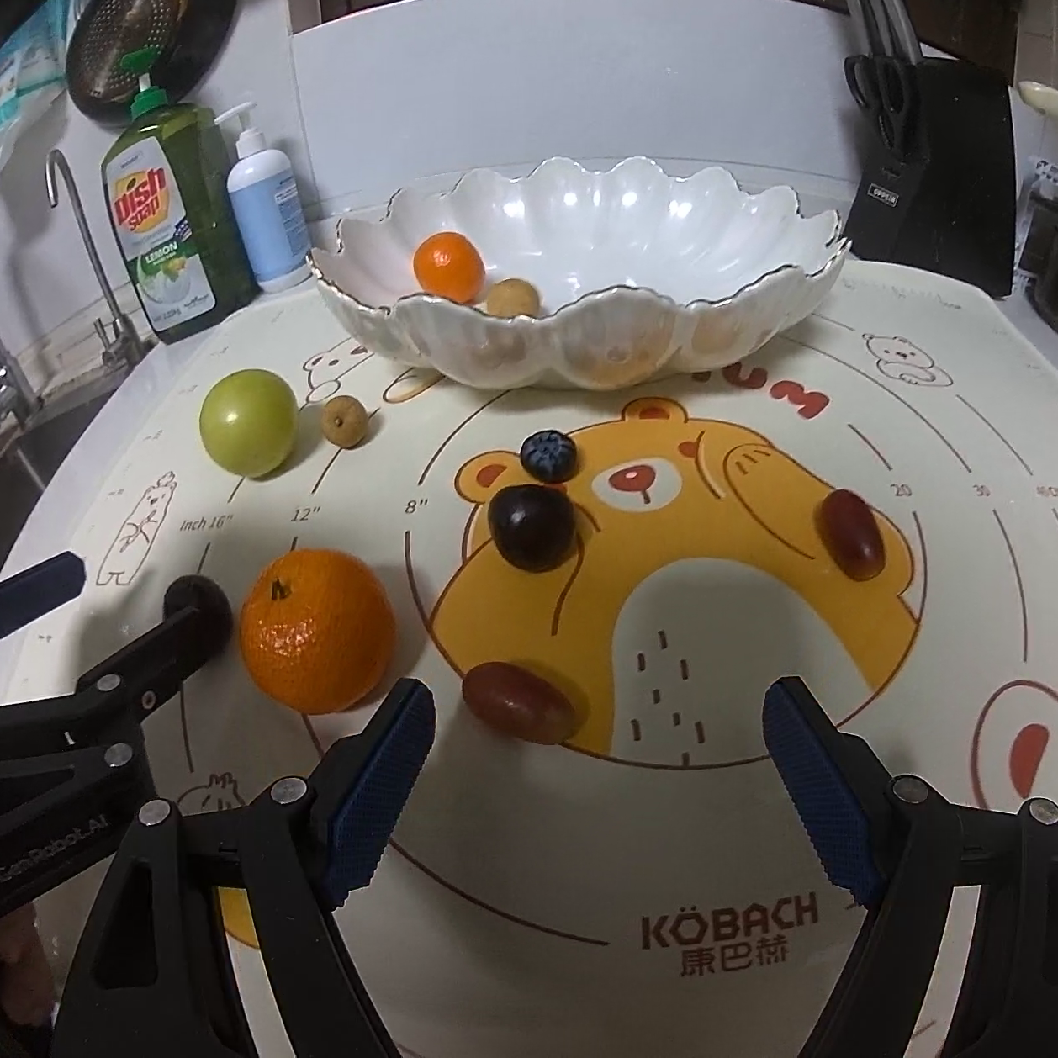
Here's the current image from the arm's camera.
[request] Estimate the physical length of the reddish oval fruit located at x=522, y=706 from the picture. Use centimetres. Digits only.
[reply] 3.2
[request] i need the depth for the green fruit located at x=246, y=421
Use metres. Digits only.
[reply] 0.174
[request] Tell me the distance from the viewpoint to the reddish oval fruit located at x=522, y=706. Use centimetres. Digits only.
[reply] 12.4
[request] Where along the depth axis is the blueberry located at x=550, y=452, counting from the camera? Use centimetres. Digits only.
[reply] 18.4
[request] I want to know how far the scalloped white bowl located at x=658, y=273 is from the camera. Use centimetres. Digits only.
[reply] 30.1
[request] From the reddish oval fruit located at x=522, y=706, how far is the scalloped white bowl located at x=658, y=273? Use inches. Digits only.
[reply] 11.2
